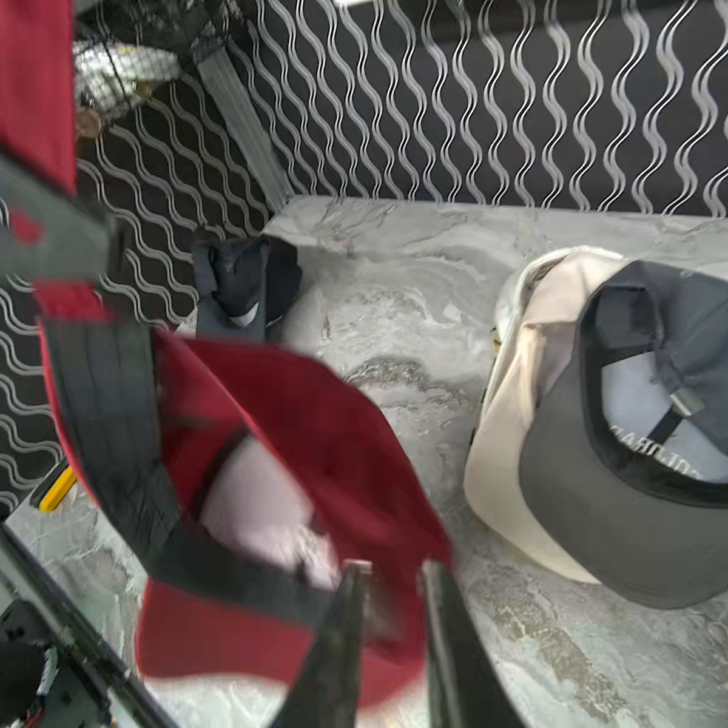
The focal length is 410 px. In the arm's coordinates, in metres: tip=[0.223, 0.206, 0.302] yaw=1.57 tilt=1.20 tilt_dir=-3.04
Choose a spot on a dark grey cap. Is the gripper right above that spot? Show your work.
Dark grey cap: pixel (692, 438)
Going straight down, the gripper lands at: (501, 693)
Offset right in the picture ≈ 0.181 m
Offset up in the picture ≈ 0.149 m
Picture right, in the arm's axes = (cos(yaw), sin(yaw)) = (cos(1.57), sin(1.57)) = (0.001, 1.000)
Picture up, in the arm's axes = (-sin(yaw), cos(yaw)) = (-1.000, 0.001)
Move = offset right * picture right + offset up * picture up = 0.181 * (0.001, 1.000) + 0.149 * (-1.000, 0.001) = (-0.149, 0.181) m
Target = tip + move = (0.223, 0.206) + (-0.149, 0.181) = (0.074, 0.387) m
Length of the move = sqrt((-0.149)^2 + 0.181^2) = 0.234 m
Lined up (within 0.02 m)? 0.234 >= 0.02, so no
